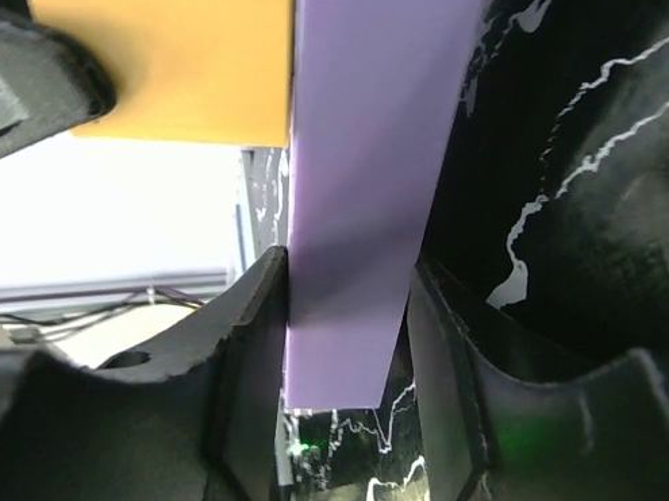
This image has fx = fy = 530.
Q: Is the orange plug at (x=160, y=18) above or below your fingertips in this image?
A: above
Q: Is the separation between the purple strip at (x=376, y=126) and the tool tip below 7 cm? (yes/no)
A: yes
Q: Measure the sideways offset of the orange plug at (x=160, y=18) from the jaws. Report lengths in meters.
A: left 0.029 m
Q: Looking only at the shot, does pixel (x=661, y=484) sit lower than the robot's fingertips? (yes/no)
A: yes
